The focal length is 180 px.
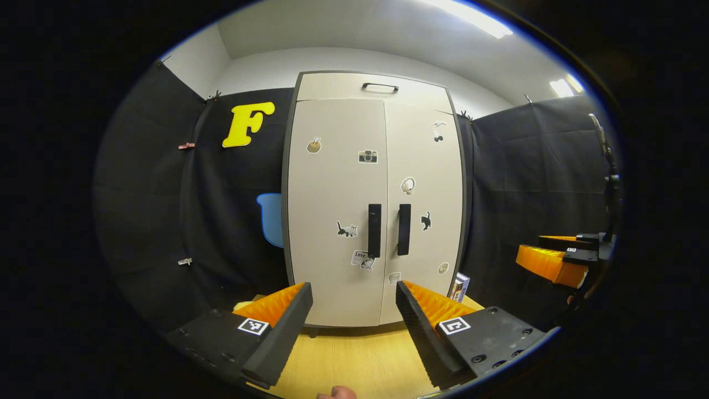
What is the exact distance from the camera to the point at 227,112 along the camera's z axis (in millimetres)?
781

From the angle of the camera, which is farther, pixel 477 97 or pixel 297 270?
pixel 477 97

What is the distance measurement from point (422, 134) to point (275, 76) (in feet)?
3.88

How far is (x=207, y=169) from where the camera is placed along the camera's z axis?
0.74 metres

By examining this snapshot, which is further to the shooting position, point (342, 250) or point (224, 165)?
point (224, 165)

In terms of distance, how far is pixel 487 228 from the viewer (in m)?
0.90

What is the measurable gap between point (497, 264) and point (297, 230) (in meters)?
1.29

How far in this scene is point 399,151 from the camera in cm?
44.0

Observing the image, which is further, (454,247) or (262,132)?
(262,132)

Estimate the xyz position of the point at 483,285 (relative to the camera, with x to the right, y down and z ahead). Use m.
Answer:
(0.916, 0.678, 0.853)

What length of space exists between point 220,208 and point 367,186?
32.43 inches

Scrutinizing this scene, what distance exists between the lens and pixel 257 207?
32.35 inches

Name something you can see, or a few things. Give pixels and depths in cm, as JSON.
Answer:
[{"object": "cabinet", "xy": [374, 199], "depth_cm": 43.3}, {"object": "box", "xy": [459, 286], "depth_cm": 45.4}]

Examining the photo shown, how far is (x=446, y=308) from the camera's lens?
0.08 meters

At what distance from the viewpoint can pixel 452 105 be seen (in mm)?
466

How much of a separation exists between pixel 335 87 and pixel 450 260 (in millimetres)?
699

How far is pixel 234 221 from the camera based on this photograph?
0.78 m

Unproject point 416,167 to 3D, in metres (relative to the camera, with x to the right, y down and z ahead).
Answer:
(0.167, -0.099, 0.445)
